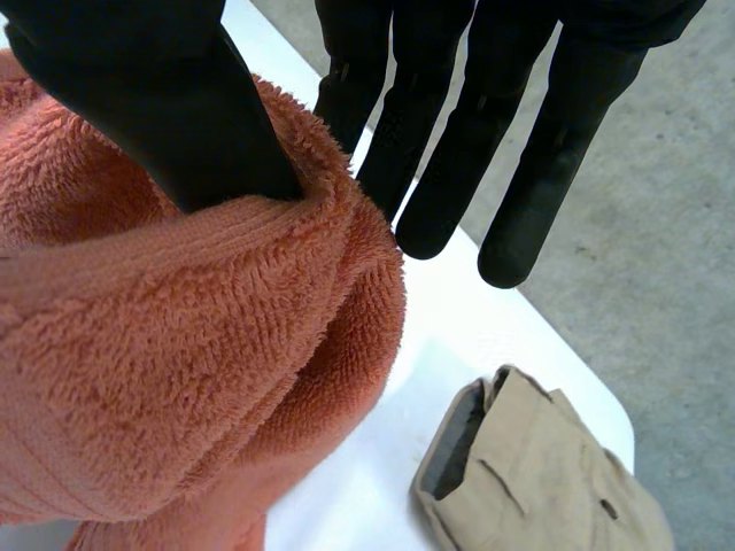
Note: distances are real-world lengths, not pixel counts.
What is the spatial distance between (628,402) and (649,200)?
29.7cm

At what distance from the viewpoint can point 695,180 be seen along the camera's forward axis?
52.7 cm

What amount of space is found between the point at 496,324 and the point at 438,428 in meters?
0.212

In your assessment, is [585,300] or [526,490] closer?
[526,490]

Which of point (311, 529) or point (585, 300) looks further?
point (585, 300)

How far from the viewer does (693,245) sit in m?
0.551

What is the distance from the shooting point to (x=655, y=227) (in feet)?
1.852

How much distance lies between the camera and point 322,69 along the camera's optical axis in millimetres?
717

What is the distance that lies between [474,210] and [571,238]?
0.453 feet

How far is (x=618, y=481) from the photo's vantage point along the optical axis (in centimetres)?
37.6

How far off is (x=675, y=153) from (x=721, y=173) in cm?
5.3

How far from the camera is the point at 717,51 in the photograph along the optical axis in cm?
47.3

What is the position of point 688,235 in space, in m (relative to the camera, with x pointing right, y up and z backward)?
(0.399, 0.044, -0.550)

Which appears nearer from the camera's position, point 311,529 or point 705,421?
point 311,529

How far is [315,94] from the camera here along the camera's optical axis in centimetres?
66.1

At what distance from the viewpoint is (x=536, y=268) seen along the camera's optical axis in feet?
2.151

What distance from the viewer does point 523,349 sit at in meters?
0.562

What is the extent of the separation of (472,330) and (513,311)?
0.128m

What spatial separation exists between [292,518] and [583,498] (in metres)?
0.216

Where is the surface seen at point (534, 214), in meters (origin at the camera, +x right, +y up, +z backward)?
(0.045, 0.015, -0.119)

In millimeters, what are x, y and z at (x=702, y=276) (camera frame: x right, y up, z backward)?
(422, -5, -558)
